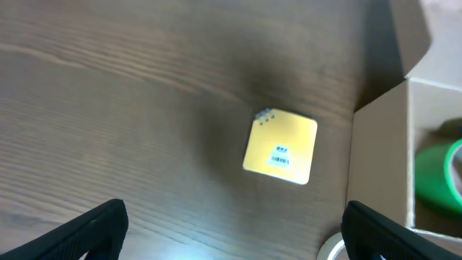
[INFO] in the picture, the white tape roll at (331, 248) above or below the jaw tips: Below.
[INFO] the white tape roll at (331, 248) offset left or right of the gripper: Right by 10.4 centimeters.
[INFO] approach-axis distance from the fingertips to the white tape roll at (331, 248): 9.3 centimeters.
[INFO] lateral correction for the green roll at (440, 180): Right.
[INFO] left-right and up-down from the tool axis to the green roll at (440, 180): Right by 21.9 centimeters, down by 8.2 centimeters.
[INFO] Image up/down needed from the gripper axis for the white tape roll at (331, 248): Down.
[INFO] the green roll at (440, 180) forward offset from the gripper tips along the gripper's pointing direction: 12.5 centimeters.
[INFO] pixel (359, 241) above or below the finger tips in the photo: Below.
